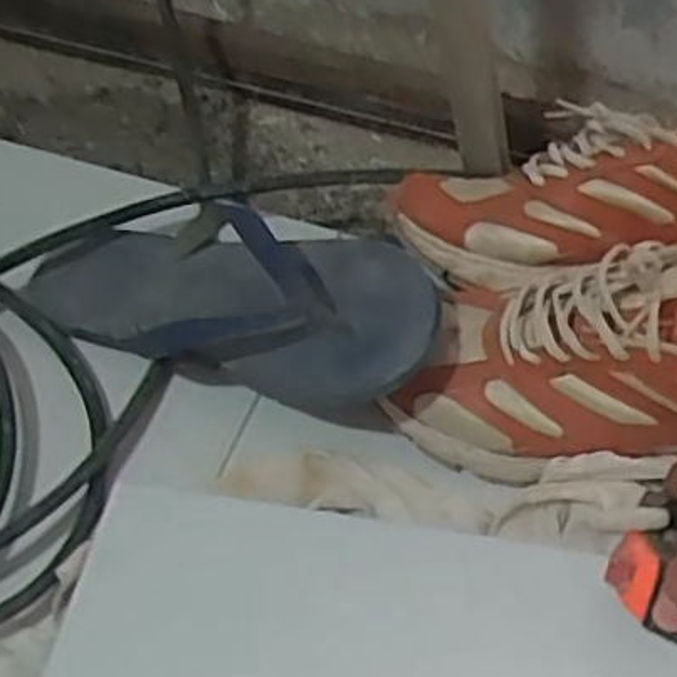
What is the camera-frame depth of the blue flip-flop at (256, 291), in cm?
60.4
